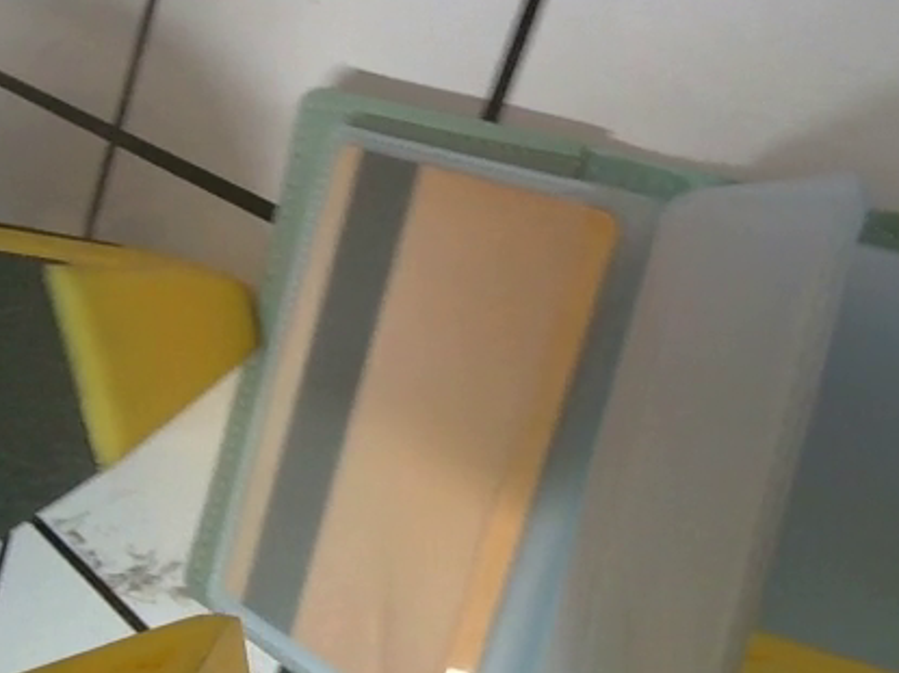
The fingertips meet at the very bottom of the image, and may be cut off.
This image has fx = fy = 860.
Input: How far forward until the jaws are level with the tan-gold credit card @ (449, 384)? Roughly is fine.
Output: 5 centimeters
